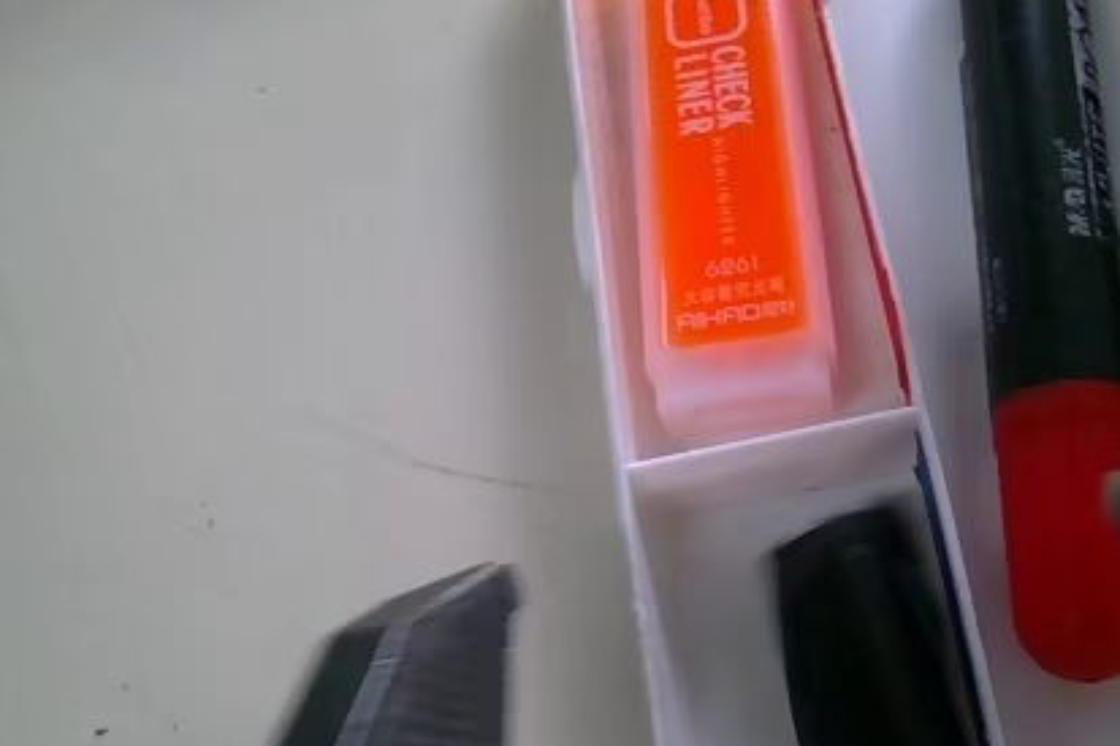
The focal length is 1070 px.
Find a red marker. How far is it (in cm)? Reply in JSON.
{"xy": [1058, 348], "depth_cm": 12.8}
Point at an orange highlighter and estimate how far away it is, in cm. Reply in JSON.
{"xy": [733, 272], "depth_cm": 13.9}
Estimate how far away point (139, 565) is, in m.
0.15
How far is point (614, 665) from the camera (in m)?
0.14
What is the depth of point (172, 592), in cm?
14.7
